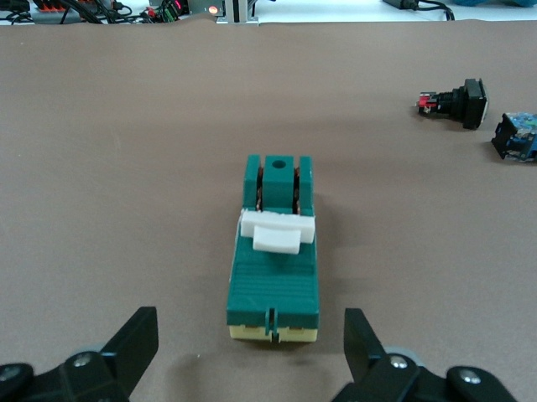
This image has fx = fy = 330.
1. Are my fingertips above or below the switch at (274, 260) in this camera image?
below
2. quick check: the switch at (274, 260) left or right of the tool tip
right
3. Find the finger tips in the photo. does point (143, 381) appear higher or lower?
lower
